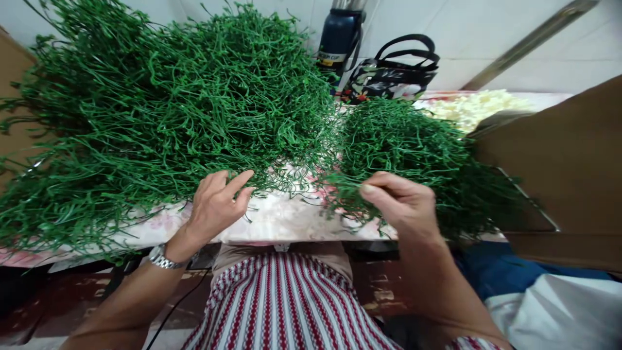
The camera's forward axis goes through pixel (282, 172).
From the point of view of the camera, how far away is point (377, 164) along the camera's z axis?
0.954ft

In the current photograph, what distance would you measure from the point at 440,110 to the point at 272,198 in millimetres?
638

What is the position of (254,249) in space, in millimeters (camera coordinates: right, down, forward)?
(-78, 285, 427)

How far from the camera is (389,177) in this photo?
0.584ft

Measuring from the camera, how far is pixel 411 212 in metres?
0.162

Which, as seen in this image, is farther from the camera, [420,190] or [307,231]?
[307,231]

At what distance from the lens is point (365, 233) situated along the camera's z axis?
288 millimetres

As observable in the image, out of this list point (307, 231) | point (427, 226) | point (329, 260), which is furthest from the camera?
point (329, 260)

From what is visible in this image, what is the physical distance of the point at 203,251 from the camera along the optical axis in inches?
36.50

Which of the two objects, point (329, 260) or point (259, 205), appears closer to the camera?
point (259, 205)

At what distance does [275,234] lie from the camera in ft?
0.933

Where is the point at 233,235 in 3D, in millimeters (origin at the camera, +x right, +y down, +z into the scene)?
(-91, 153, 280)

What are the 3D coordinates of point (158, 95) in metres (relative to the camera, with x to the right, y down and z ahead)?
(-0.232, -0.191, 0.287)

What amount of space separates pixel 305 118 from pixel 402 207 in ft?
0.876

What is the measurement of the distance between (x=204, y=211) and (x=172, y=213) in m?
0.153

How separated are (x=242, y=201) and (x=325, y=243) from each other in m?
0.346

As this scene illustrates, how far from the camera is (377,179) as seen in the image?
0.182 metres

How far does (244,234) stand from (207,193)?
13.7 centimetres

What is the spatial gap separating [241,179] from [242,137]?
0.159 metres

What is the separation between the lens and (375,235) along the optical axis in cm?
28.6

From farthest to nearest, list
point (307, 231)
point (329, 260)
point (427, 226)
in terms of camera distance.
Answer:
point (329, 260)
point (307, 231)
point (427, 226)

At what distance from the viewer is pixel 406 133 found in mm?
278

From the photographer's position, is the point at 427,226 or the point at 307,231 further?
the point at 307,231
